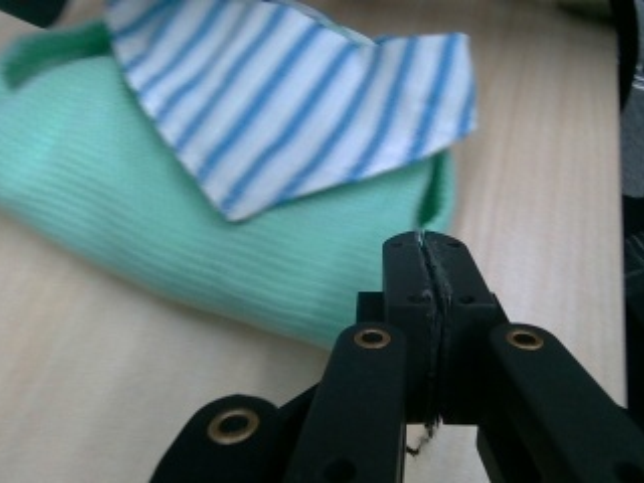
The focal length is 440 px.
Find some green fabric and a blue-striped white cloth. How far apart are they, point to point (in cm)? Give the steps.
Green fabric: at (63, 155), depth ≈ 13.6 cm
Blue-striped white cloth: at (294, 105), depth ≈ 15.1 cm
Offset across the image ≈ 7.3 cm
Depth offset = 15.1 - 13.6 = 1.5 cm
Total distance = sqrt(offset across the image^2 + depth offset^2) = sqrt(7.3^2 + 1.5^2) = 7.5 cm
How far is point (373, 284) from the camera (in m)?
0.137
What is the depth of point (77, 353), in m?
0.136
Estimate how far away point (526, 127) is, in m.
0.202
